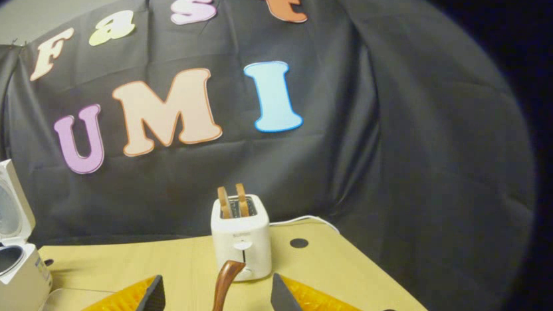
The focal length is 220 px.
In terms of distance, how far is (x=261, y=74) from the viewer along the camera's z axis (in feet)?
2.470

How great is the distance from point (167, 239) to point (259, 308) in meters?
0.525

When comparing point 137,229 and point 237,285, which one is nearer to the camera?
point 237,285

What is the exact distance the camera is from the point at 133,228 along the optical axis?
660mm

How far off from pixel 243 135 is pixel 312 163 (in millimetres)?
265

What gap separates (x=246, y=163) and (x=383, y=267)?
0.793 metres

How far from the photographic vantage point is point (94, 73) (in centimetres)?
56.8

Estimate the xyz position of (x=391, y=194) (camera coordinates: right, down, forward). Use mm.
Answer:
(485, 146, 775)

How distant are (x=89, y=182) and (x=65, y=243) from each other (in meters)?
0.396

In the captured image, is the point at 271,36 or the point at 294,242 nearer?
the point at 294,242

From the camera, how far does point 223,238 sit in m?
0.381

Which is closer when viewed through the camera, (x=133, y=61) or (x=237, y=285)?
(x=237, y=285)

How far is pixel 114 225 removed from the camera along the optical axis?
63.6cm

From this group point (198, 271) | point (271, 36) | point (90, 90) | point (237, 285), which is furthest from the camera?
point (271, 36)

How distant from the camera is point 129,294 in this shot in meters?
0.079

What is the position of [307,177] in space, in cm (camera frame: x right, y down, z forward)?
(11.2, 8.6, 76.2)

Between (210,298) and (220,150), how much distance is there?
0.530m

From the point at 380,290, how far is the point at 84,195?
3.494ft

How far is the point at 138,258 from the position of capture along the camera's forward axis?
1.522 ft

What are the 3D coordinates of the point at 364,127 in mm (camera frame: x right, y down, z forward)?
(349, -133, 784)

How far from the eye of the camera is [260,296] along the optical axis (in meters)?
0.355

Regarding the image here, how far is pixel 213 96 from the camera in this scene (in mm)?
715

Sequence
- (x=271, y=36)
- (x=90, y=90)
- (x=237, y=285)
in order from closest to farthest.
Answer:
(x=237, y=285), (x=90, y=90), (x=271, y=36)
